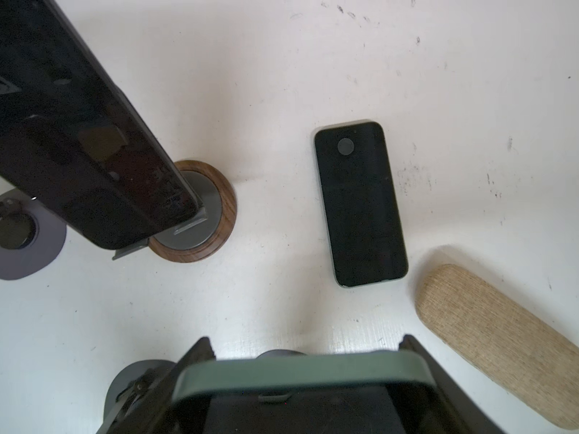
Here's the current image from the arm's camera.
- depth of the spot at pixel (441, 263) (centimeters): 22.6
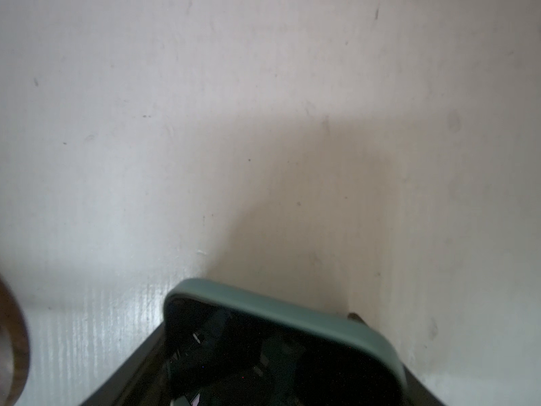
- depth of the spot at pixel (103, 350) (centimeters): 10.7
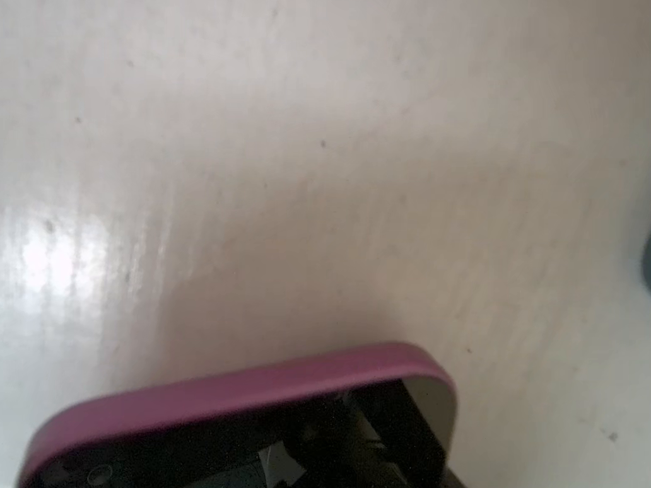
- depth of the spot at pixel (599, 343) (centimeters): 9.5
